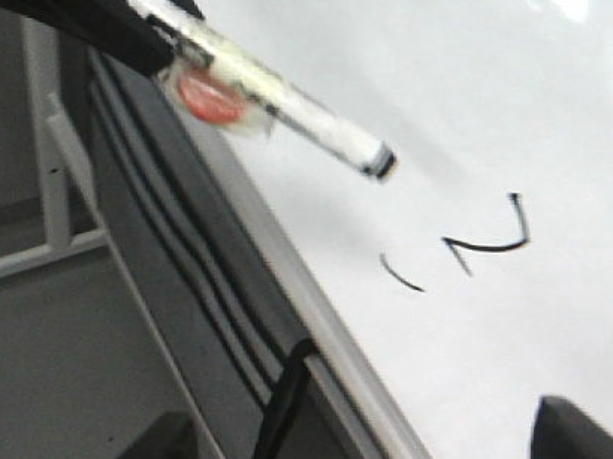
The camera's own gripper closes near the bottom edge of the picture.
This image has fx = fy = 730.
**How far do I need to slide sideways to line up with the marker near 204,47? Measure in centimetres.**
Something like 5.3 centimetres to the left.

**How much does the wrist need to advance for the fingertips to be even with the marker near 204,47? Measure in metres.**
Roughly 0.150 metres.

